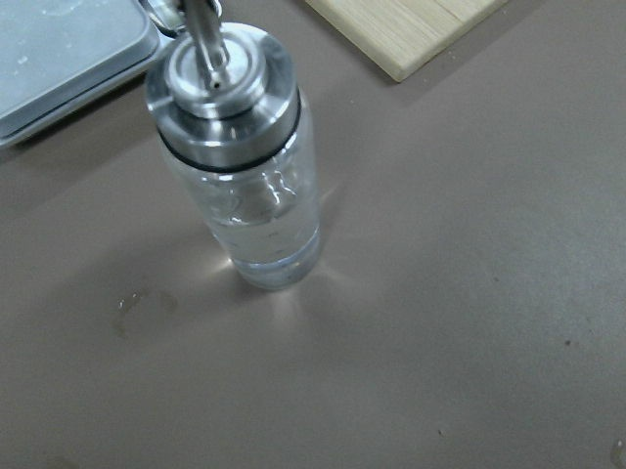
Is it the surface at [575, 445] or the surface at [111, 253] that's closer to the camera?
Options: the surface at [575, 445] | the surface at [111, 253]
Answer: the surface at [575, 445]
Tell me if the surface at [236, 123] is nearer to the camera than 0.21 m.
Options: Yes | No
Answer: Yes
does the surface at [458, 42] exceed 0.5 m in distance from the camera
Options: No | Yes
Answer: No
